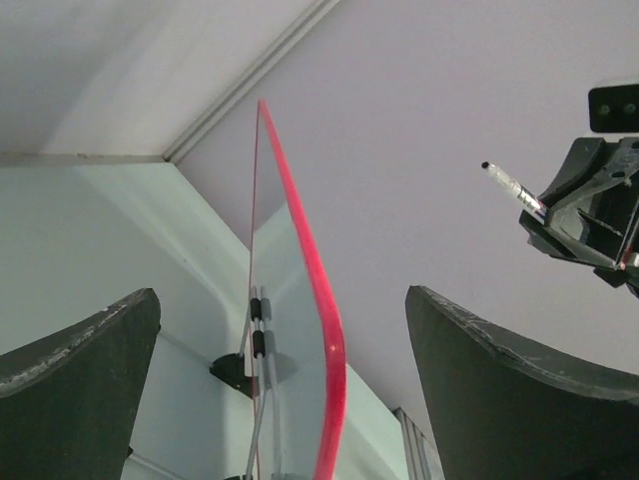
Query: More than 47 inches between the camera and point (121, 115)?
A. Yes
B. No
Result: B
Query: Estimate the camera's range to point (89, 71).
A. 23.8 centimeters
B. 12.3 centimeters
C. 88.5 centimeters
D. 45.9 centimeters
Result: D
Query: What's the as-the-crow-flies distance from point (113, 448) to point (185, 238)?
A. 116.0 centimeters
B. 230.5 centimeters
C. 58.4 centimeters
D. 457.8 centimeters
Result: C
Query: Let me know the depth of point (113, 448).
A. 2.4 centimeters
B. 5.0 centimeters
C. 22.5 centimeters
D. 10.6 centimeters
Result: D
